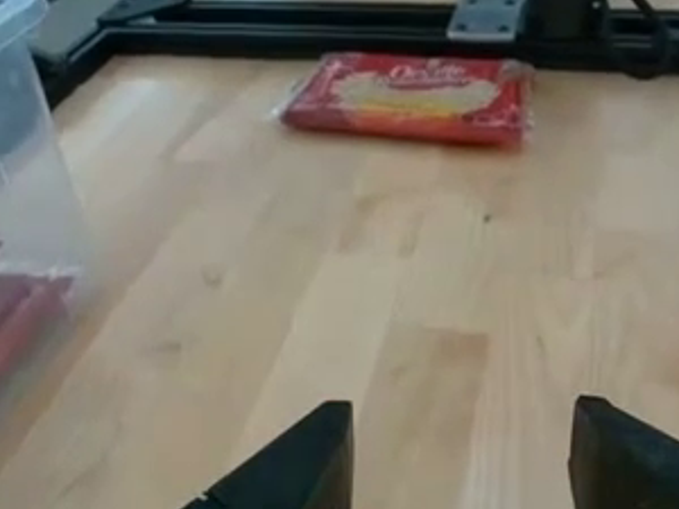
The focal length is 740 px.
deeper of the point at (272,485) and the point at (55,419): The point at (55,419).
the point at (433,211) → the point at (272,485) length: 0.358m.
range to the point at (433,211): 0.425m.
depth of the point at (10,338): 0.337m.
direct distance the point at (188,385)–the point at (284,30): 0.369m.
